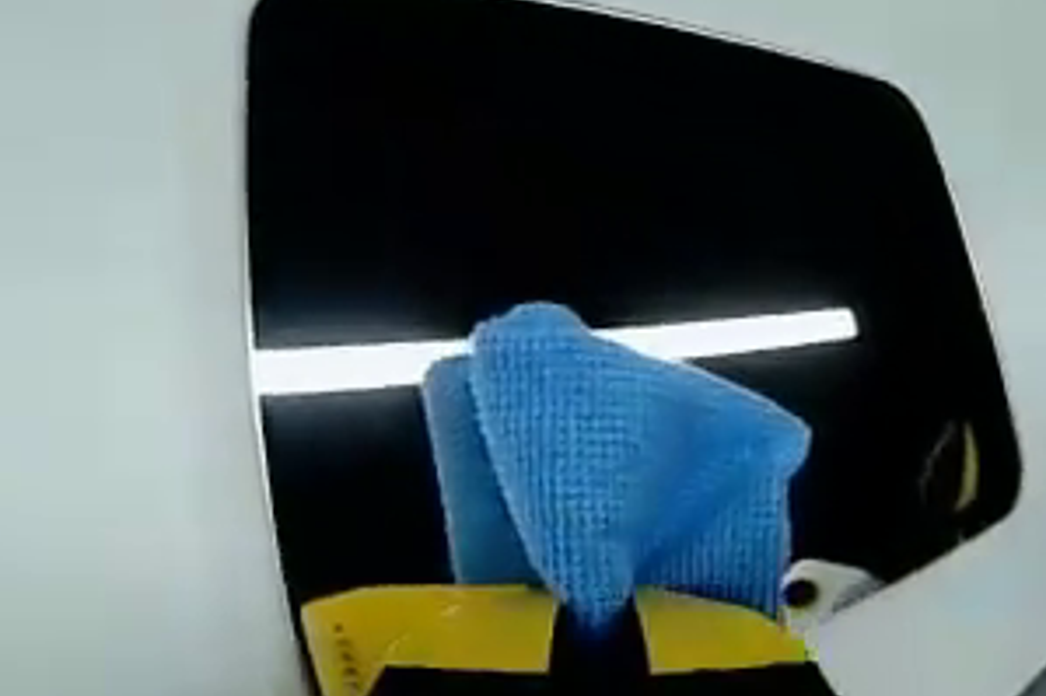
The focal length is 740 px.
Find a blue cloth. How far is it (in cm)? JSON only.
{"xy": [603, 470], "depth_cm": 11.8}
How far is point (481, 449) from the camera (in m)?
0.124
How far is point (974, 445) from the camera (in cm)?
21.6
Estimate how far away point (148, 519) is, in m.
0.108
